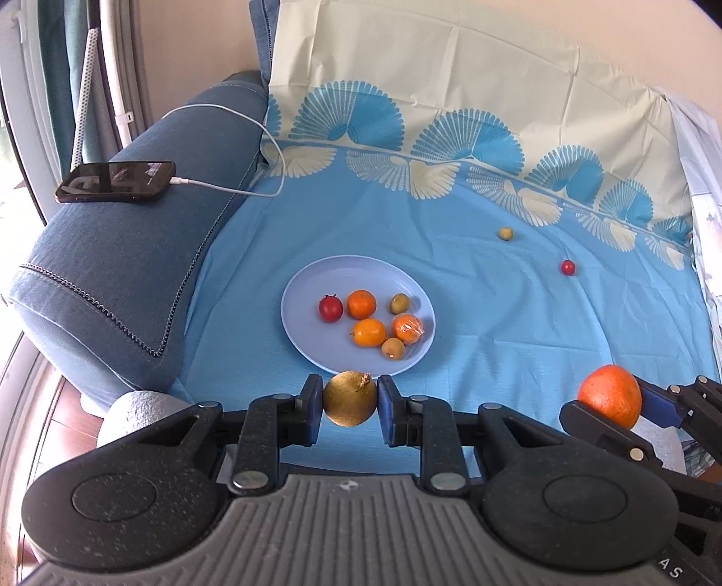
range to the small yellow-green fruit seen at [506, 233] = 583 mm
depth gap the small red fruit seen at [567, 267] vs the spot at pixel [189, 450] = 486 mm
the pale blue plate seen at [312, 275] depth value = 456 mm
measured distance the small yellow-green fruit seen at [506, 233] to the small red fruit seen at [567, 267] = 144 mm
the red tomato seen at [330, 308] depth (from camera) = 417 mm
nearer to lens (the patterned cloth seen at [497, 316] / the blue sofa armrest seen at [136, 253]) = the blue sofa armrest
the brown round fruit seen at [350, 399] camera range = 129 mm
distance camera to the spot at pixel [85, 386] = 300 mm
